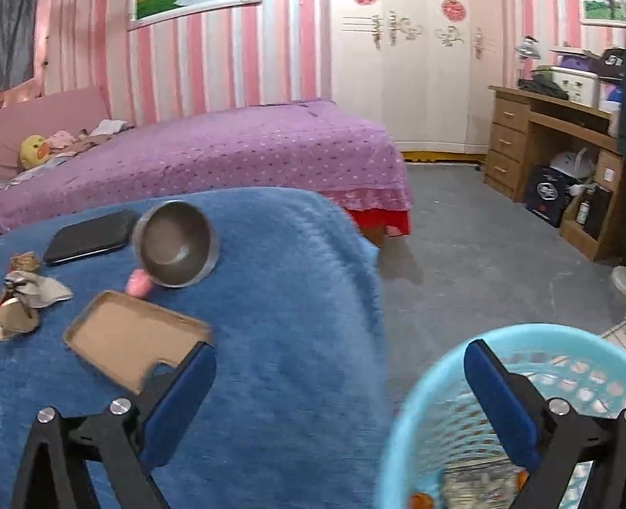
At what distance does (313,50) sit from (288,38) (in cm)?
26.9

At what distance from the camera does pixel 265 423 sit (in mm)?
159

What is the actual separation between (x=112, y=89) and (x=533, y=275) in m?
3.684

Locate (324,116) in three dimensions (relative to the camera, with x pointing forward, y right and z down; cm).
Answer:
(128.5, 4.4, -61.9)

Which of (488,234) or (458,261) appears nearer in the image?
(458,261)

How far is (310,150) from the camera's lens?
94.0 centimetres

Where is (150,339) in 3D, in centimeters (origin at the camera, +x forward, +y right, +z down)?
(21.4, -13.1, 6.7)

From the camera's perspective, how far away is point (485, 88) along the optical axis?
2092 mm

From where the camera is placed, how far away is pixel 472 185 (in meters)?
1.953

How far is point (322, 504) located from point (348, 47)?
2458 millimetres

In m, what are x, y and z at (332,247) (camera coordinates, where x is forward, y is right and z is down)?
(0.369, 0.023, -0.009)

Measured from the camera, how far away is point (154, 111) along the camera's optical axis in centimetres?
250.9

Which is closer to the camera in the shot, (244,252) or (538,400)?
(538,400)

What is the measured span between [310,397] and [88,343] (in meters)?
0.201

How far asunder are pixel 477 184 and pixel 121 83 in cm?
338.0

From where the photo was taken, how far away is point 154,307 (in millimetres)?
234

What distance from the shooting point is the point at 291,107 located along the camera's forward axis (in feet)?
6.086

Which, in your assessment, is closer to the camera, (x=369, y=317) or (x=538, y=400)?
(x=538, y=400)

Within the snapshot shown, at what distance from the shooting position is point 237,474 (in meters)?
0.129

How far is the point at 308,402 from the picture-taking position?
0.565 feet

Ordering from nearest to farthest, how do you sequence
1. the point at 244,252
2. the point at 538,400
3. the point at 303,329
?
1. the point at 538,400
2. the point at 303,329
3. the point at 244,252

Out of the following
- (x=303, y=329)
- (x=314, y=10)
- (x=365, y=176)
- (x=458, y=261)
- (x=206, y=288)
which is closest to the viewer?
(x=303, y=329)

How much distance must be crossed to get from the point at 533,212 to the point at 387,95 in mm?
1391
